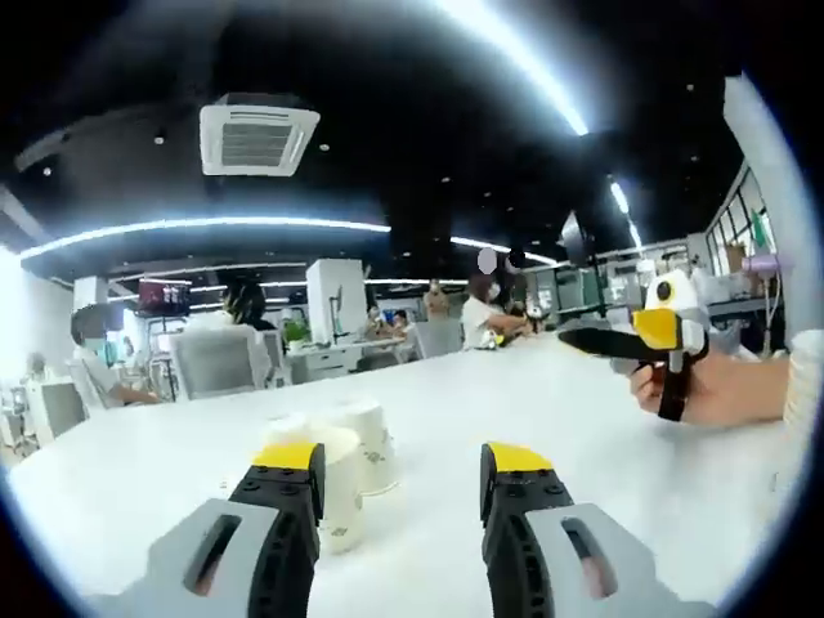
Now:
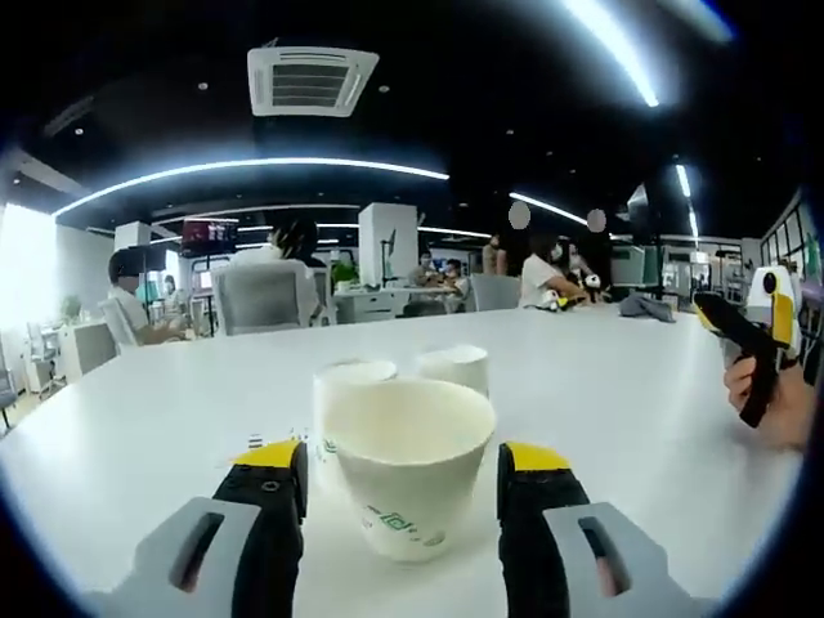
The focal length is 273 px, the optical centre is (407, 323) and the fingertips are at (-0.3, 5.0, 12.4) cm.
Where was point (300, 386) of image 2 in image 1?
[260, 441]
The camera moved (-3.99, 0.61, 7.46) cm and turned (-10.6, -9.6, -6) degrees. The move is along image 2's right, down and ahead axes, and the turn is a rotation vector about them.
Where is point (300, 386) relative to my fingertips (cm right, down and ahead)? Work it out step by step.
Match in image 1: (260, 441)
Lens distortion: too large to triangulate
Estimated depth ≈ 34.5 cm
Right of the camera ≈ -14.6 cm
Down from the camera ≈ 8.7 cm
From the fingertips = (right, down, depth) − fingertips = (-14.6, 8.7, 34.5) − (-0.3, 5.0, 12.4) = (-14.3, 3.7, 22.1) cm
If I closed now, would that point be between the fingertips? no
